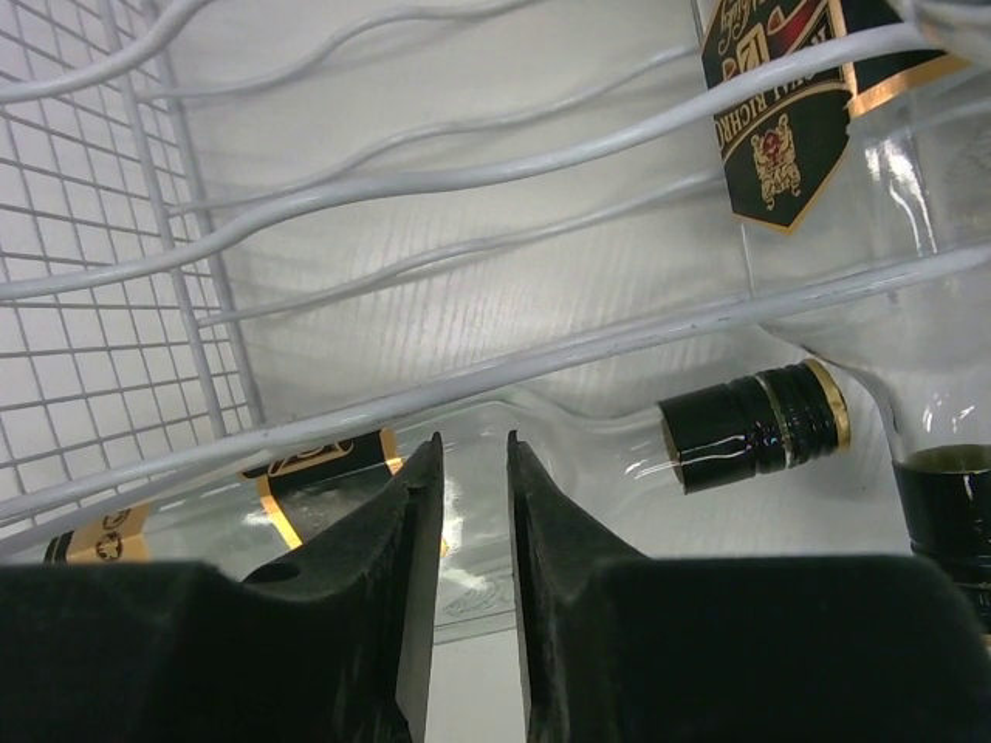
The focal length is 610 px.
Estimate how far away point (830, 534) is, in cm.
21.2
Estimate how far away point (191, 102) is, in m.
0.231
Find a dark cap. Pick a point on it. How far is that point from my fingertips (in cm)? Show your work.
Where the fingertips would meet: pixel (474, 455), depth ≈ 14.9 cm
Dark cap: pixel (776, 418), depth ≈ 16.9 cm
Ahead = object depth - fingertip depth = 16.9 - 14.9 = 2.0 cm
Right of the fingertips ≈ 8.3 cm
Down from the fingertips ≈ -0.7 cm
Straight-line distance = √(ahead² + right² + down²) = √(2.0² + 8.3² + (-0.7)²) = 8.6 cm
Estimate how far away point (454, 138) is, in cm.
21.8
